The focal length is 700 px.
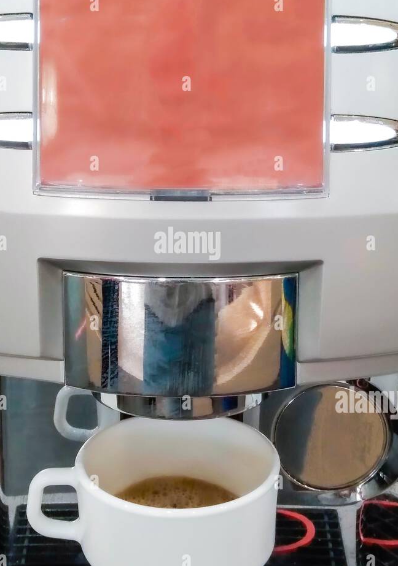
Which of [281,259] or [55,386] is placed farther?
[55,386]

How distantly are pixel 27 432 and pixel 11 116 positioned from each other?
8.8 inches

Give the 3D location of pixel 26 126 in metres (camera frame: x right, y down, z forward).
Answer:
(-0.07, -0.07, 0.30)

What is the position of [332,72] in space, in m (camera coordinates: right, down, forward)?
(0.06, -0.09, 0.30)

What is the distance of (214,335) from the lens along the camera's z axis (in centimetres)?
30

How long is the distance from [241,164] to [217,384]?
3.7 inches

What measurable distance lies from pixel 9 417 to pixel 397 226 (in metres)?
0.27

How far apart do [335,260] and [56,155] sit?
0.42ft

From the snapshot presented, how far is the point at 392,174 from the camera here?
0.98 ft

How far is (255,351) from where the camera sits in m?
0.30

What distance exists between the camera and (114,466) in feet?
1.38

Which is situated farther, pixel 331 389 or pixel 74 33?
pixel 331 389

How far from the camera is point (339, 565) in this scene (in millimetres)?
444

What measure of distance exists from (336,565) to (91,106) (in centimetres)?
32

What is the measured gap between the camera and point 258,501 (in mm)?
352

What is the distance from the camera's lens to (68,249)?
0.29m

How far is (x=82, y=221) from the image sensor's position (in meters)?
0.29

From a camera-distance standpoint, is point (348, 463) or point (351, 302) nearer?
point (351, 302)

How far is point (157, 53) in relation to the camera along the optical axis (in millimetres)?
286

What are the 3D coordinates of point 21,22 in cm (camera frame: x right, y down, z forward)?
(-8, -11, 30)

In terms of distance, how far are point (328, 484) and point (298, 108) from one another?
10.3 inches
